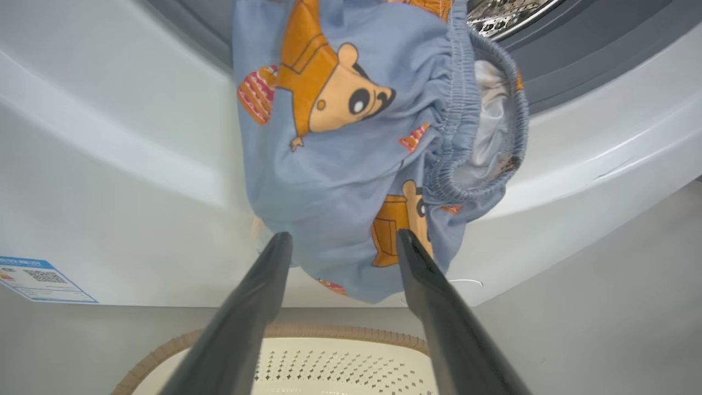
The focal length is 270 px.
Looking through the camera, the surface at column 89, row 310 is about 0.291 m away.
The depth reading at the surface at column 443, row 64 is 0.116 m.
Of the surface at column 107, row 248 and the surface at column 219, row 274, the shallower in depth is the surface at column 107, row 248.
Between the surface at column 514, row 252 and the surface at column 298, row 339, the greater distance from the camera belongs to the surface at column 514, row 252.
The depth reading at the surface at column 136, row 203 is 0.164 m.
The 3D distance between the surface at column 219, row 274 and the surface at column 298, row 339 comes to 0.097 m.
